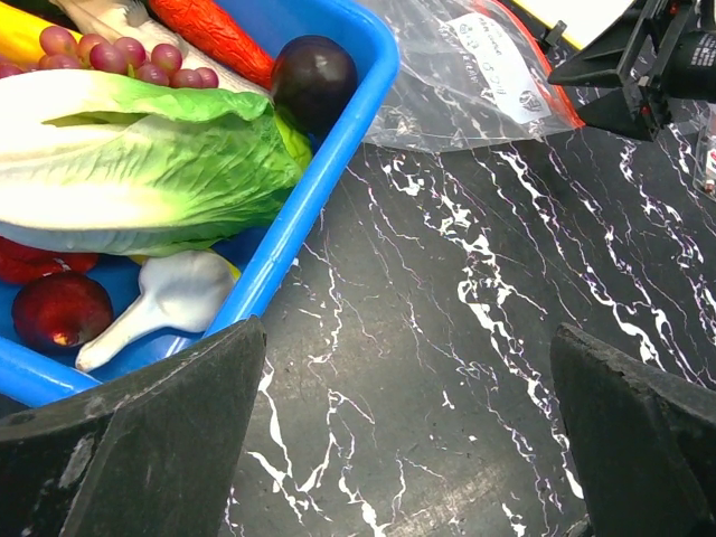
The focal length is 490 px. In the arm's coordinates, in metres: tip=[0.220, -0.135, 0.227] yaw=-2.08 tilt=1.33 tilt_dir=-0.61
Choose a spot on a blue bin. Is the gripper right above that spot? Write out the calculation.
Blue bin: at (314, 185)
Spot straight below the gripper: (292, 425)
Offset right in the image ≈ -0.018 m (measured parallel to the ground, though from here the point appears right of the landing spot)
Offset up in the image ≈ 0.111 m
Image right, in the arm's axes = (cos(yaw), sin(yaw)) = (cos(-2.08), sin(-2.08)) = (-0.487, -0.873)
Image up, in the arm's axes = (-sin(yaw), cos(yaw)) = (0.873, -0.487)
Move = offset right * image right + offset up * image up = -0.018 * (-0.487, -0.873) + 0.111 * (0.873, -0.487) = (0.106, -0.038) m
Target = tip + move = (0.220, -0.135) + (0.106, -0.038) = (0.326, -0.173) m
Length of the move = sqrt(0.106^2 + (-0.038)^2) = 0.113 m
Lined up (within 0.02 m)? 0.113 >= 0.02, so no
